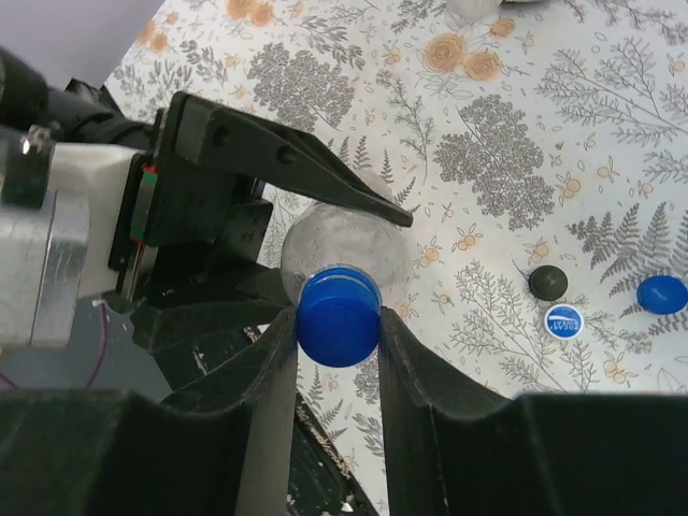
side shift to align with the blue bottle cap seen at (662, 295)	right by 239 mm
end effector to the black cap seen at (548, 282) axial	129 mm
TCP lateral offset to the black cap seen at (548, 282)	right by 168 mm
